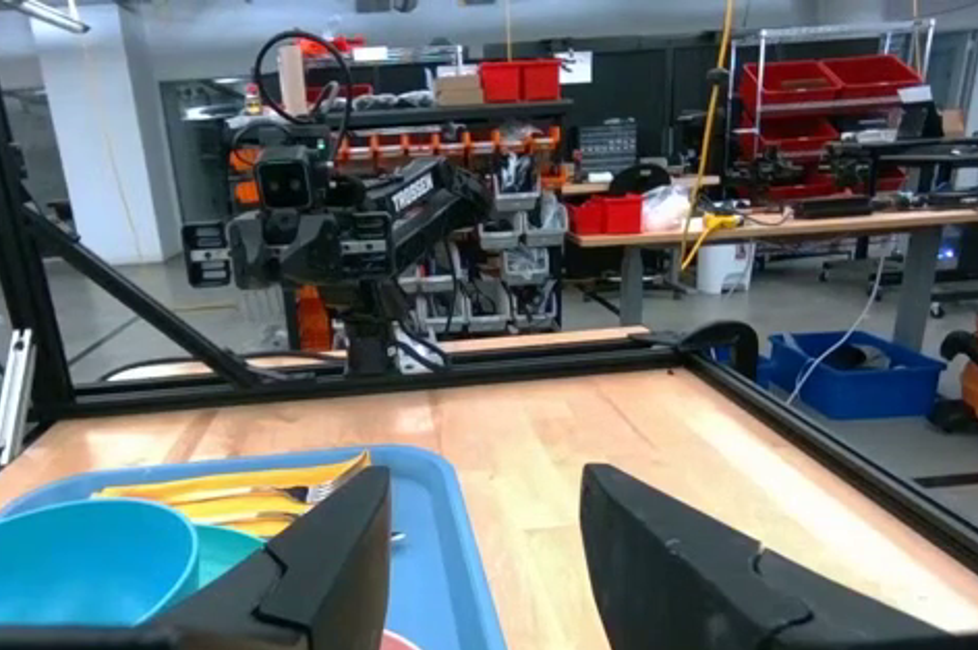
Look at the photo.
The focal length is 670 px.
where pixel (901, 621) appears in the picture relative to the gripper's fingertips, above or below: below
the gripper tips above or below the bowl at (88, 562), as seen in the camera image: above
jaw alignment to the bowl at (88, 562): 199 millimeters left, then 174 millimeters down
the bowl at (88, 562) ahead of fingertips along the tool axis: 217 millimeters
